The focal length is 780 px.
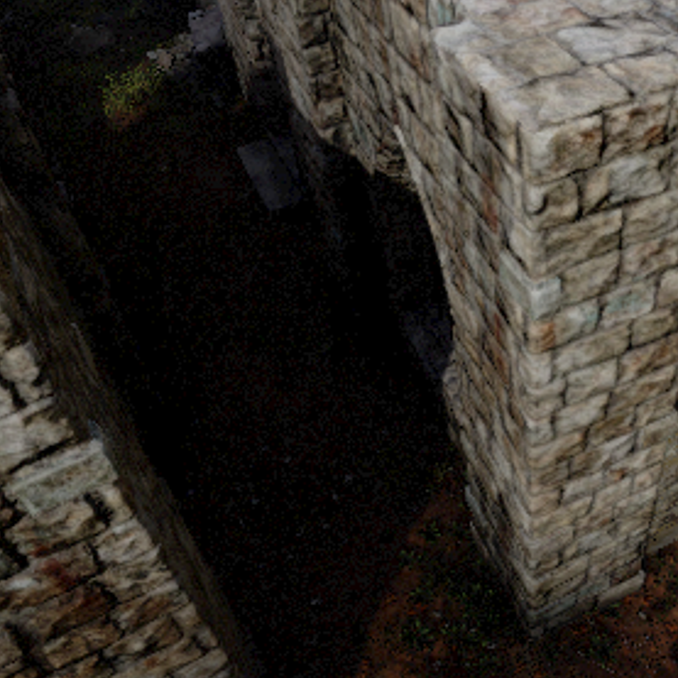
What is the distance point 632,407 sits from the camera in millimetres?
5713

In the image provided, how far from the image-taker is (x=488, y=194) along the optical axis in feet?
15.1

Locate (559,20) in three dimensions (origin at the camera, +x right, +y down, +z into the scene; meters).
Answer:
(1.33, -1.90, 4.42)

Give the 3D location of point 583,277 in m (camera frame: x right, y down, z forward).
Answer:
(1.50, -0.38, 4.56)

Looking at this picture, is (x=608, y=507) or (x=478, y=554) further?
(x=478, y=554)

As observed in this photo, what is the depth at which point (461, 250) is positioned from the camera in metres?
5.50

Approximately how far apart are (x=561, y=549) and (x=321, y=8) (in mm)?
5887

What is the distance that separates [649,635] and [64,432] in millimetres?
6497

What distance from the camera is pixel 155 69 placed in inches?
715

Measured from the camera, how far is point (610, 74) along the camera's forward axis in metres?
3.94

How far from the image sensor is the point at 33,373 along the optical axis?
3497 mm

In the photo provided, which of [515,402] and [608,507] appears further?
[608,507]

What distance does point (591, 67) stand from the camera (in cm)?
402

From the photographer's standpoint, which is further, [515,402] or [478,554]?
[478,554]

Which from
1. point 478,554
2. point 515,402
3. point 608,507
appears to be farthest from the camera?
point 478,554

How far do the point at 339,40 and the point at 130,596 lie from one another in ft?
19.4

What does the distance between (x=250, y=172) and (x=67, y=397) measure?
466 inches

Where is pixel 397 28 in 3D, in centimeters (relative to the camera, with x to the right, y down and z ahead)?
(51, -255, 623)

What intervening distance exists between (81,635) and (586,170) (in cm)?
382

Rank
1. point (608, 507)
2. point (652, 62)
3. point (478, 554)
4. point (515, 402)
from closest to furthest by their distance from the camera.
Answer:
point (652, 62) → point (515, 402) → point (608, 507) → point (478, 554)

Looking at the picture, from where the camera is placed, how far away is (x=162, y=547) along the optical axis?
15.4 ft

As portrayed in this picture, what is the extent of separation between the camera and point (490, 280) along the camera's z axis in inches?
202

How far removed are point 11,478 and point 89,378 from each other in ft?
3.14
